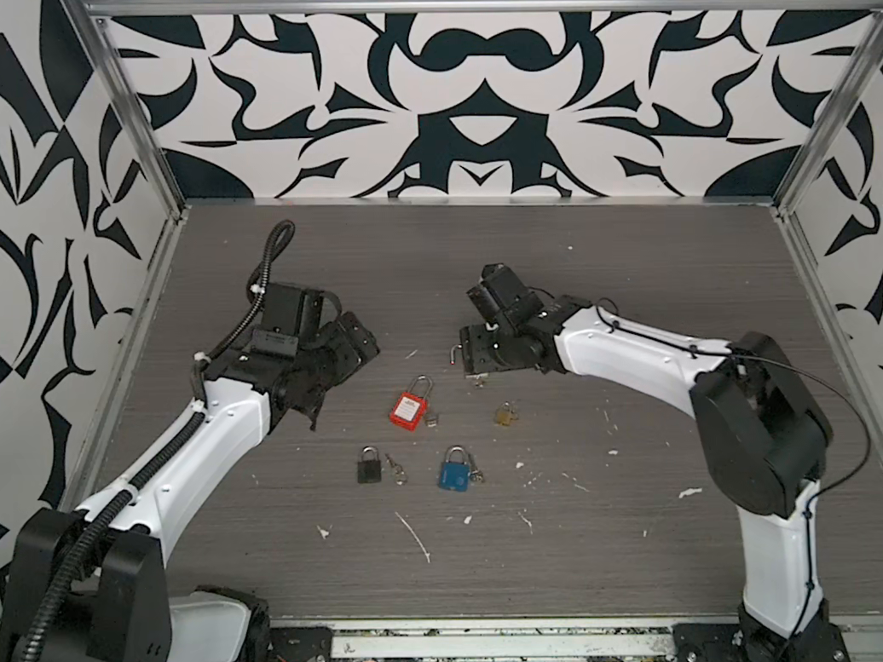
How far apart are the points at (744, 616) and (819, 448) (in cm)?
24.6
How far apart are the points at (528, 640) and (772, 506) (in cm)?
39.4
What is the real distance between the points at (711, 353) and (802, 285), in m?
0.72
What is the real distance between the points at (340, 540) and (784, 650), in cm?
52.3
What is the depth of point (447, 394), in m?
0.99
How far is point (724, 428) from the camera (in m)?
0.52
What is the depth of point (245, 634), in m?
0.64
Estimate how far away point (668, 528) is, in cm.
85.8
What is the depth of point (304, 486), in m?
0.90
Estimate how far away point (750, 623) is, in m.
0.68
